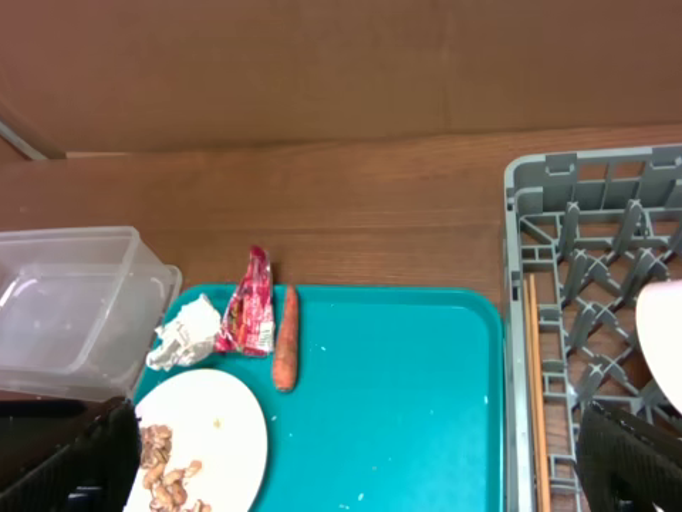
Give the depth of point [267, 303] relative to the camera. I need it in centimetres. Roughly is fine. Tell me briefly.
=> In camera coordinates, point [267, 303] has a depth of 56 centimeters.
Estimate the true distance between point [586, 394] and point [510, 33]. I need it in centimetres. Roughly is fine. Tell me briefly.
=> The segment joining point [586, 394] and point [510, 33] has a length of 38 centimeters.
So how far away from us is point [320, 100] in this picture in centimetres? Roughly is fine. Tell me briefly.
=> Point [320, 100] is at a depth of 64 centimeters.
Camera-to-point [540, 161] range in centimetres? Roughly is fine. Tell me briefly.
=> Point [540, 161] has a depth from the camera of 45 centimeters.
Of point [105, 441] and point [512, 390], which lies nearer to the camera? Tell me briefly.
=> Measured from the camera, the closer of point [105, 441] and point [512, 390] is point [105, 441].
